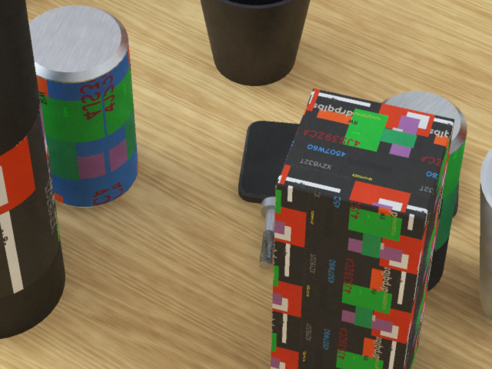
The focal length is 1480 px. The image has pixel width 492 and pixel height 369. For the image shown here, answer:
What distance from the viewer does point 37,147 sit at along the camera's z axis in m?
0.801

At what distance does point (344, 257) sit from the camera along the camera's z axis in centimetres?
73.4

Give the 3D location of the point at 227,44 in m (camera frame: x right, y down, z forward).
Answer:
(-0.013, -0.094, 0.995)

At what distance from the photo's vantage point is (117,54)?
0.872 metres

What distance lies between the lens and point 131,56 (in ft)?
3.426

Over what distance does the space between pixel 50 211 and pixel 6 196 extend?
0.177ft

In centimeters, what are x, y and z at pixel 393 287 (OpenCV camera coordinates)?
(7.4, 5.1, 74.0)

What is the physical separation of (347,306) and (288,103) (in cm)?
27.9

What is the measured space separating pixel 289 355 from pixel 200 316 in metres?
0.100

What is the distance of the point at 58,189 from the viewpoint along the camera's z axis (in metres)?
0.940

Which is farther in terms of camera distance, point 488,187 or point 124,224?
point 124,224

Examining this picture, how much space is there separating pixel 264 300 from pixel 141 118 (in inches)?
6.85

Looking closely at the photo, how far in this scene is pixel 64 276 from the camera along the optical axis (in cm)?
90.8

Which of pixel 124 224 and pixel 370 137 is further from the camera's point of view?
pixel 124 224

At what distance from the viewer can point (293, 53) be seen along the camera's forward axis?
1.016 metres

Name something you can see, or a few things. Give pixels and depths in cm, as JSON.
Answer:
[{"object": "box", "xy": [356, 234], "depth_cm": 71.8}, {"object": "can", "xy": [86, 104], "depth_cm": 87.7}]

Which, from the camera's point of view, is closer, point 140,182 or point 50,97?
point 50,97

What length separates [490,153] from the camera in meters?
0.840
